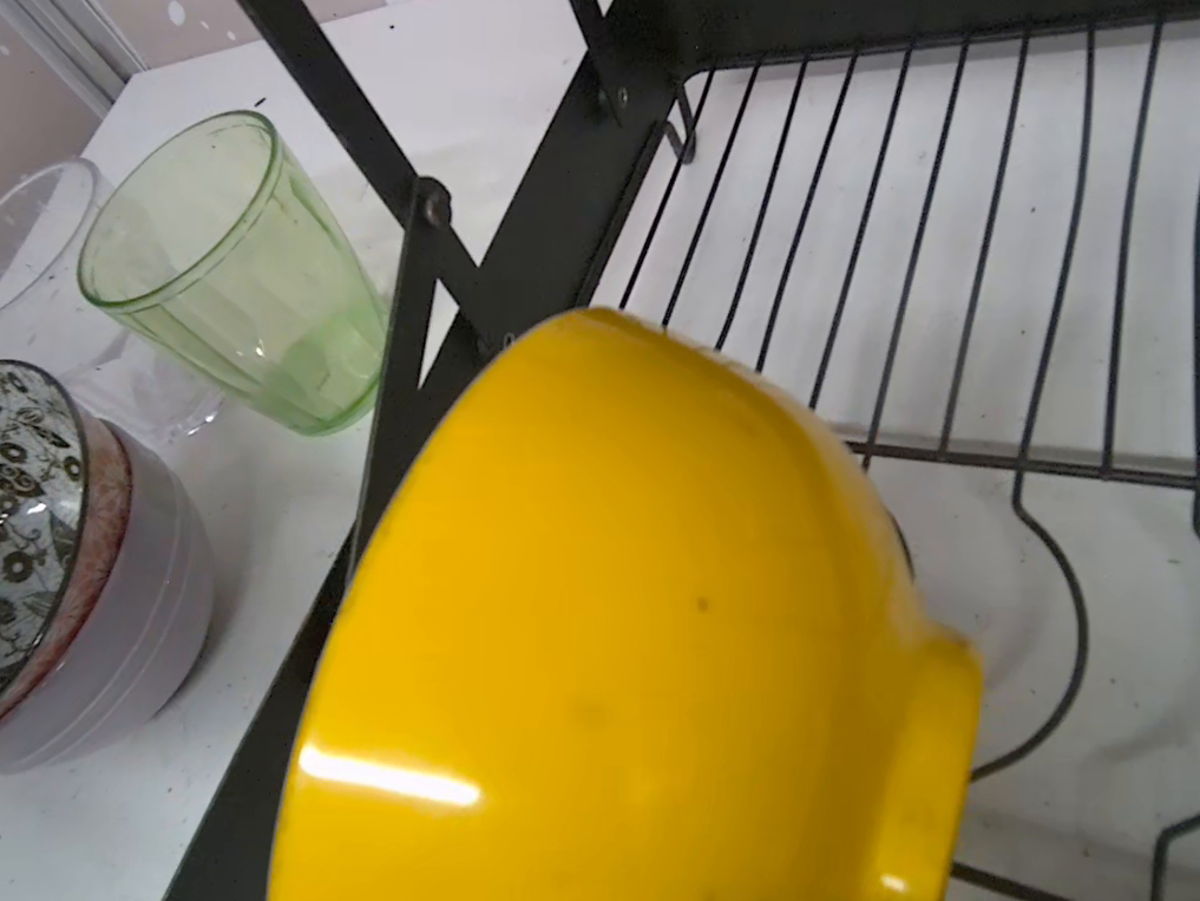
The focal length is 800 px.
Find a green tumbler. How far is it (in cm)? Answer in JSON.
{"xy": [220, 261], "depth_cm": 24.7}
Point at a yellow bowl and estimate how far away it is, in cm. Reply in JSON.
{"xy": [621, 808], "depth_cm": 7.1}
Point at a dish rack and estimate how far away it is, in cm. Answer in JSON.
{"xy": [1187, 168], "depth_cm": 21.2}
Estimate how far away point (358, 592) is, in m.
0.076
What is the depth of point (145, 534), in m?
0.247
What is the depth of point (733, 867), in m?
0.073
